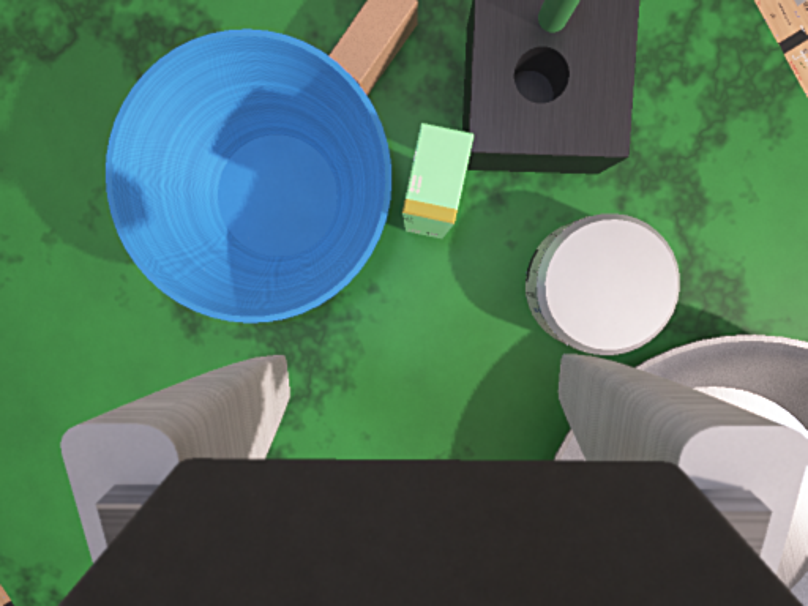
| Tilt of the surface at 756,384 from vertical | 61 deg |
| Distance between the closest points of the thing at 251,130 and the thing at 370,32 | 2.2 cm |
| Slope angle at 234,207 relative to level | 0 deg |
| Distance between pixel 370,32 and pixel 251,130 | 9.5 cm |
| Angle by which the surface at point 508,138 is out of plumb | 90 deg |
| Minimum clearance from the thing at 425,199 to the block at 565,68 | 0.5 cm |
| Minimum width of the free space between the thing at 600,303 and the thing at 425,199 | 6.0 cm |
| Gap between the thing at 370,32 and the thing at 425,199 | 5.8 cm |
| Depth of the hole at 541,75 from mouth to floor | 2.9 cm |
